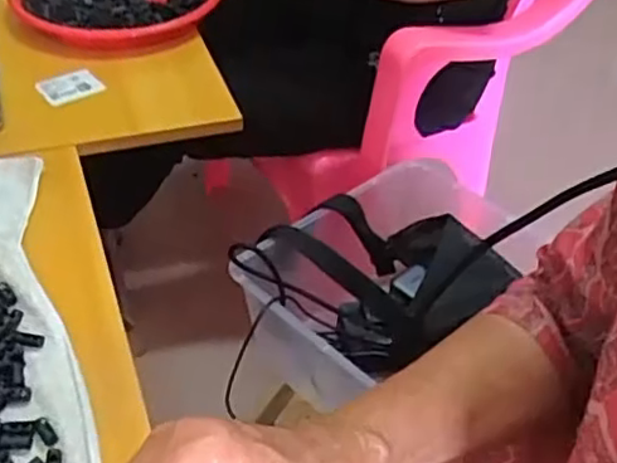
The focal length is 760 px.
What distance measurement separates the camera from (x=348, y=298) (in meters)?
0.827

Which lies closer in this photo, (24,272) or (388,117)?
(24,272)

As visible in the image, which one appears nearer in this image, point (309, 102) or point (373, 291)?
point (373, 291)

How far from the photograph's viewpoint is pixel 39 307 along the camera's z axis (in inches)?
21.25

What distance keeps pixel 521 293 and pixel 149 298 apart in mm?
800

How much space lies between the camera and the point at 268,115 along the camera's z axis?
1128 mm

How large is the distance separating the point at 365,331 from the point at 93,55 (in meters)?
0.423

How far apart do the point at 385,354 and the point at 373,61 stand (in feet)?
1.330

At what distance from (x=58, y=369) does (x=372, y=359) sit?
0.405m

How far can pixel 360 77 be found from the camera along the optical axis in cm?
106.3

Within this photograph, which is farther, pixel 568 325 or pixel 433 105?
pixel 433 105

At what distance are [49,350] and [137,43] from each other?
17.09 inches

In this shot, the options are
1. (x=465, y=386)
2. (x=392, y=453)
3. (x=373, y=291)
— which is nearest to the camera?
(x=392, y=453)

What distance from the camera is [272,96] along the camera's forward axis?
1.100 meters

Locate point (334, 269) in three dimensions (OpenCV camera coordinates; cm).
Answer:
(2.8, 4.2, 82.8)

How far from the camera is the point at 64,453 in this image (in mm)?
452

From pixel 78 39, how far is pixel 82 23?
1.9 centimetres

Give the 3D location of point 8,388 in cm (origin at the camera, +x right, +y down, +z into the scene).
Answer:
(-19.4, 10.1, 48.1)

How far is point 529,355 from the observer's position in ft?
1.334

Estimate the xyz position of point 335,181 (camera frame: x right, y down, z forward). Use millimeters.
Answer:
(38, -70, 1078)

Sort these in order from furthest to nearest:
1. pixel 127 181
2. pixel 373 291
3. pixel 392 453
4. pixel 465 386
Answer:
pixel 127 181 > pixel 373 291 > pixel 465 386 > pixel 392 453

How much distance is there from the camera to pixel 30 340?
516 mm

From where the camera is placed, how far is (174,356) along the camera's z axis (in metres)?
1.115
